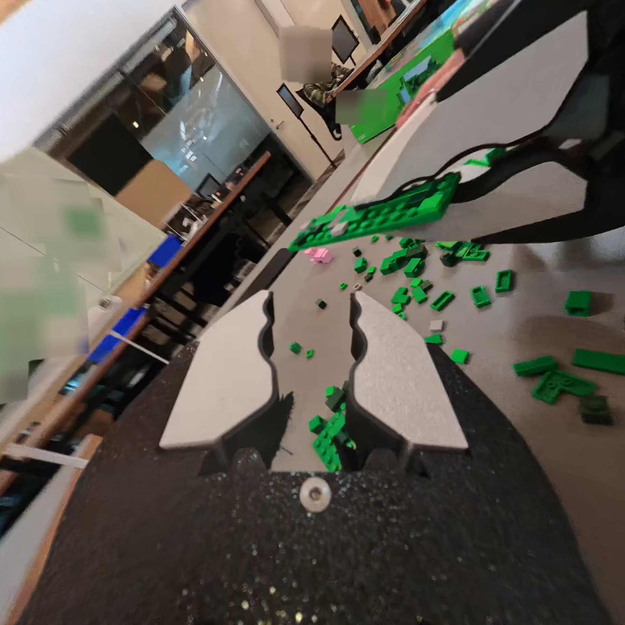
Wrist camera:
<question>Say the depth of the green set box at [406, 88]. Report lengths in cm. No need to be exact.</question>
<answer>around 48 centimetres</answer>
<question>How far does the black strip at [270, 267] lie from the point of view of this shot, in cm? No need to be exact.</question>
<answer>around 54 centimetres</answer>
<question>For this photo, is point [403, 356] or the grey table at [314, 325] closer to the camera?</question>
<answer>point [403, 356]</answer>
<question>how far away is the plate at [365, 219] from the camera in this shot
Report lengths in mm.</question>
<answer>around 135 millimetres</answer>
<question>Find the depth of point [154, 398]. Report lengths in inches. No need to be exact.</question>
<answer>around 3 inches</answer>
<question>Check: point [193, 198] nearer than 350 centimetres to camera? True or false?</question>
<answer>true</answer>
